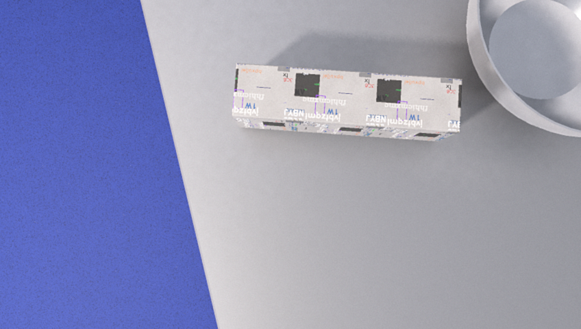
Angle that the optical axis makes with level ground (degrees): 86 deg
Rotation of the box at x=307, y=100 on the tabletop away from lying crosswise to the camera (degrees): 4 deg
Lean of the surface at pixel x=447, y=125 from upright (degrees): 90 deg
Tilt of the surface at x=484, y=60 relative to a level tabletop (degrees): 87 deg
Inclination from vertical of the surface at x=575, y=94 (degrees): 47 deg
